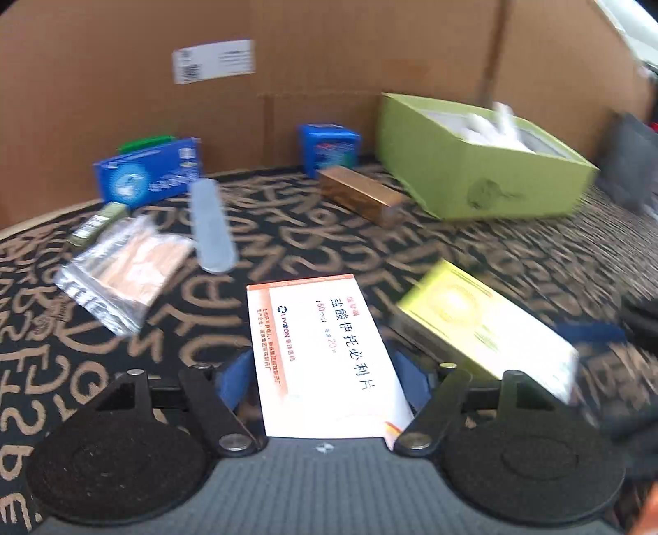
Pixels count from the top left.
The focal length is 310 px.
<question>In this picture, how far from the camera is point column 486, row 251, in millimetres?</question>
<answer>About 253 millimetres.</answer>
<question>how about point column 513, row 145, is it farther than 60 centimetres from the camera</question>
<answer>no</answer>
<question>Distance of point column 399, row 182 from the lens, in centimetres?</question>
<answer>33 centimetres, roughly.</answer>
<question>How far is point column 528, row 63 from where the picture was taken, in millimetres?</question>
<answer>Around 329 millimetres.</answer>
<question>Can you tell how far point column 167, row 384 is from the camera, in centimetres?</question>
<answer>9 centimetres from the camera.</answer>
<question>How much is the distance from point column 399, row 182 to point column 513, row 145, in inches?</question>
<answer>~7 inches</answer>
